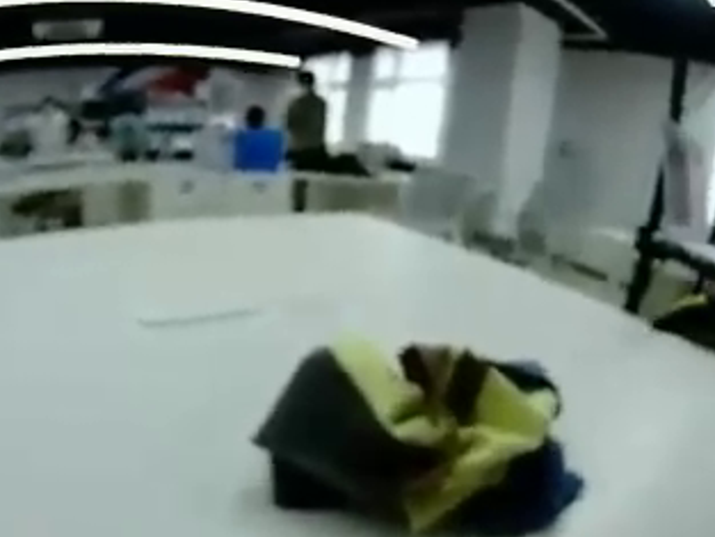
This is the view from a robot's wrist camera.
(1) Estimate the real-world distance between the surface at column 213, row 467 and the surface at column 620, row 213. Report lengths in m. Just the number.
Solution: 4.94
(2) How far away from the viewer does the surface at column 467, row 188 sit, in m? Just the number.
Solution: 2.88
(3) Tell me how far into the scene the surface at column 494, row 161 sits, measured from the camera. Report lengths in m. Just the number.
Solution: 4.37
